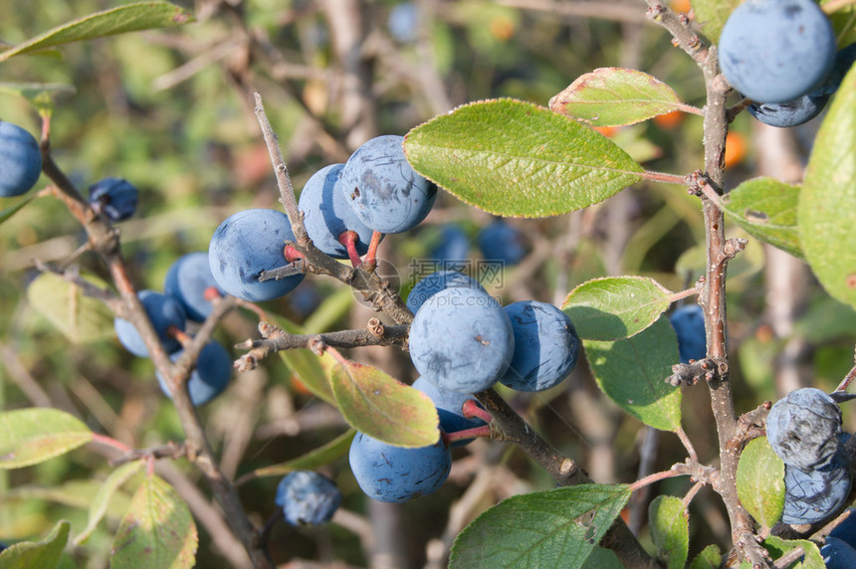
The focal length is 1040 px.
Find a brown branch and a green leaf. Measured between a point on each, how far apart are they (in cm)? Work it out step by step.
Brown branch: at (307, 340), depth ≈ 11.8 cm
Green leaf: at (520, 159), depth ≈ 12.3 cm
Difference across the image ≈ 3.2 cm
Depth difference = 12.3 - 11.8 = 0.5 cm
Straight-line distance = √(difference across the image² + depth difference²) = √(3.2² + 0.5²) = 3.2 cm
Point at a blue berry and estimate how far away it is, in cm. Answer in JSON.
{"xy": [462, 340], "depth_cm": 11.6}
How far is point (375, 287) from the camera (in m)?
0.120
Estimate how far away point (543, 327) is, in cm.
12.5
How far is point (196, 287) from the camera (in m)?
0.181
